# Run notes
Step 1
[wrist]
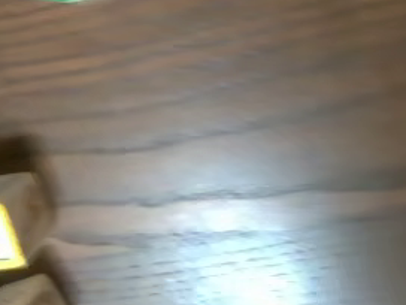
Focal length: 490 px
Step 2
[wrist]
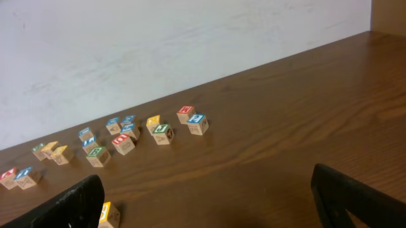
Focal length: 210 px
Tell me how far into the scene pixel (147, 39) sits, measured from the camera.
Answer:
around 54.5 cm
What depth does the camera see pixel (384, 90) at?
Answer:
around 36.2 cm
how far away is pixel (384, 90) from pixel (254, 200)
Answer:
around 31.4 cm
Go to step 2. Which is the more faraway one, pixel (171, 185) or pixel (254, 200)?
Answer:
pixel (171, 185)
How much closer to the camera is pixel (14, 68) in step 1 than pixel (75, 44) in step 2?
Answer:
33.3 cm
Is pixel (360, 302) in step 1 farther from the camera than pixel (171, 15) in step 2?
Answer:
no
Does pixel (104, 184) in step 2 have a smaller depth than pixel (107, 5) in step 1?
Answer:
no
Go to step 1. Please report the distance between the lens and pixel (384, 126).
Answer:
around 18.3 cm
